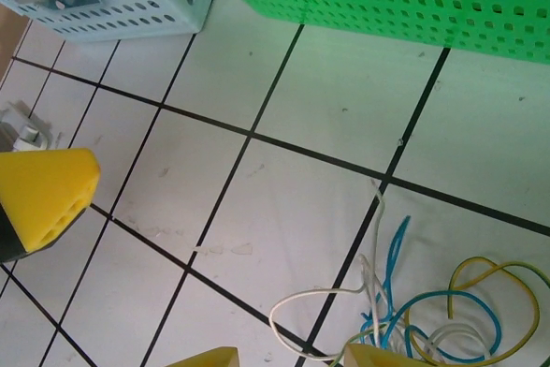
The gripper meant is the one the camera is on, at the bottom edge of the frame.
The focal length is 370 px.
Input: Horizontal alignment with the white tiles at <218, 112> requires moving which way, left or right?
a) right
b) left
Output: b) left
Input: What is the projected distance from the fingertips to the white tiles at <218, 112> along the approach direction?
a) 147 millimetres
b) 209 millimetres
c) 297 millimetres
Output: b) 209 millimetres
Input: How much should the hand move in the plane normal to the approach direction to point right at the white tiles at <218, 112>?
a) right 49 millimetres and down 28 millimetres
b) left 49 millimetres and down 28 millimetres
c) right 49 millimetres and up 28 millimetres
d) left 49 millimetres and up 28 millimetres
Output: d) left 49 millimetres and up 28 millimetres
